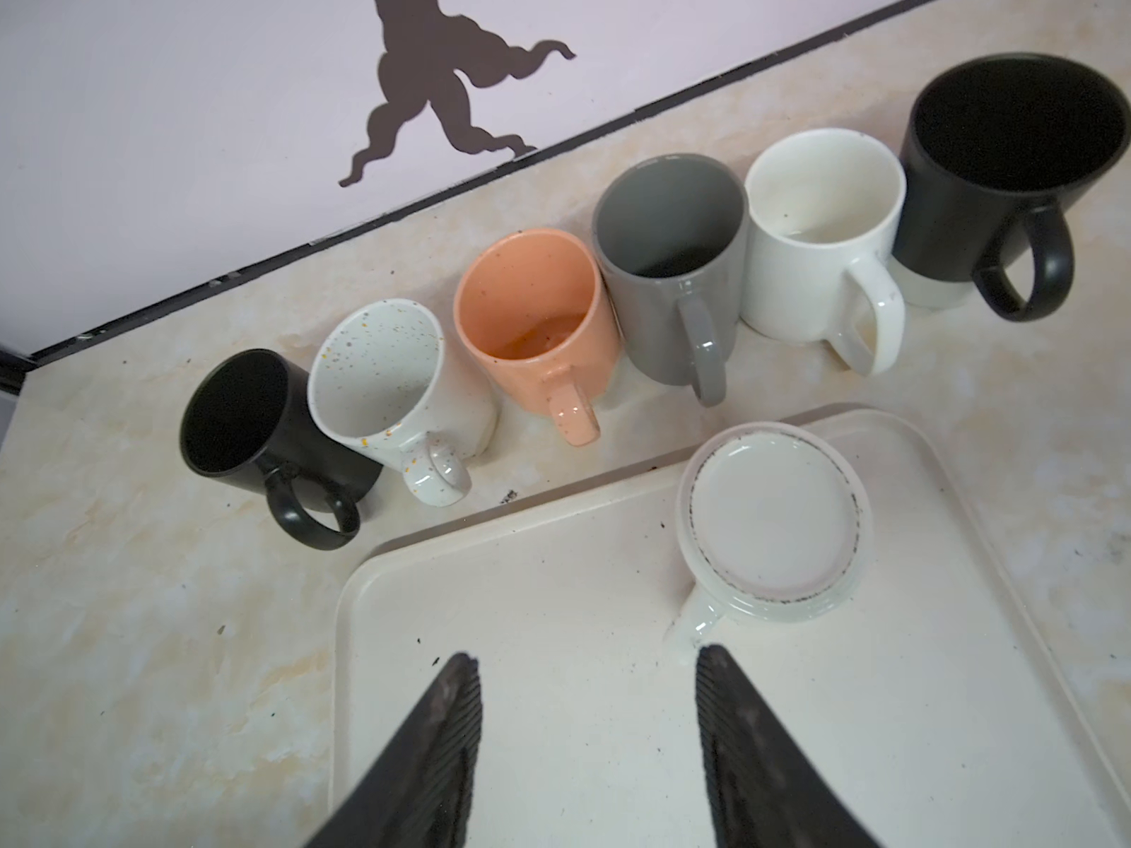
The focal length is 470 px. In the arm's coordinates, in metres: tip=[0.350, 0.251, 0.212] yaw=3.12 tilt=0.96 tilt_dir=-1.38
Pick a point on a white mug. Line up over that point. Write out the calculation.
White mug: pixel (824, 181)
Going straight down, the gripper lands at: (684, 659)
Error right in the picture ≈ 0.114 m
Error up in the picture ≈ 0.239 m
Picture right, in the arm's axes = (cos(yaw), sin(yaw)) = (cos(3.12), sin(3.12)) = (-1.000, 0.022)
Picture up, in the arm's axes = (-sin(yaw), cos(yaw)) = (-0.022, -1.000)
Move = error right × picture right + error up × picture up = 0.114 × (-1.000, 0.022) + 0.239 × (-0.022, -1.000) = (-0.119, -0.236) m
Target = tip + move = (0.350, 0.251) + (-0.119, -0.236) = (0.231, 0.015) m
Length of the move = √((-0.119)² + (-0.236)²) = 0.264 m
Lined up already (within 0.02 m)? 0.264 ≥ 0.02, so no
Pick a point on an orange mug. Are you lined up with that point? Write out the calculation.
Orange mug: pixel (536, 328)
Going straight down, the gripper lands at: (684, 659)
Error right in the picture ≈ -0.083 m
Error up in the picture ≈ 0.204 m
Picture right, in the arm's axes = (cos(yaw), sin(yaw)) = (cos(3.12), sin(3.12)) = (-1.000, 0.022)
Picture up, in the arm's axes = (-sin(yaw), cos(yaw)) = (-0.022, -1.000)
Move = error right × picture right + error up × picture up = -0.083 × (-1.000, 0.022) + 0.204 × (-0.022, -1.000) = (0.079, -0.206) m
Target = tip + move = (0.350, 0.251) + (0.079, -0.206) = (0.429, 0.045) m
Length of the move = √(0.079² + (-0.206)²) = 0.221 m
Lined up (within 0.02 m)? 0.221 ≥ 0.02, so no
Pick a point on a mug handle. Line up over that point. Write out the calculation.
Mug handle: pixel (1040, 219)
Going straight down, the gripper lands at: (684, 659)
Error right in the picture ≈ 0.187 m
Error up in the picture ≈ 0.167 m
Picture right, in the arm's axes = (cos(yaw), sin(yaw)) = (cos(3.12), sin(3.12)) = (-1.000, 0.022)
Picture up, in the arm's axes = (-sin(yaw), cos(yaw)) = (-0.022, -1.000)
Move = error right × picture right + error up × picture up = 0.187 × (-1.000, 0.022) + 0.167 × (-0.022, -1.000) = (-0.191, -0.163) m
Target = tip + move = (0.350, 0.251) + (-0.191, -0.163) = (0.159, 0.088) m
Length of the move = √((-0.191)² + (-0.163)²) = 0.251 m
Lined up already (within 0.02 m)? 0.251 ≥ 0.02, so no
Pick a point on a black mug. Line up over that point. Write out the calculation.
Black mug: pixel (239, 398)
Going straight down, the gripper lands at: (684, 659)
Error right in the picture ≈ -0.276 m
Error up in the picture ≈ 0.152 m
Picture right, in the arm's axes = (cos(yaw), sin(yaw)) = (cos(3.12), sin(3.12)) = (-1.000, 0.022)
Picture up, in the arm's axes = (-sin(yaw), cos(yaw)) = (-0.022, -1.000)
Move = error right × picture right + error up × picture up = -0.276 × (-1.000, 0.022) + 0.152 × (-0.022, -1.000) = (0.273, -0.158) m
Target = tip + move = (0.350, 0.251) + (0.273, -0.158) = (0.623, 0.093) m
Length of the move = √(0.273² + (-0.158)²) = 0.315 m
Lined up already (within 0.02 m)? 0.315 ≥ 0.02, so no
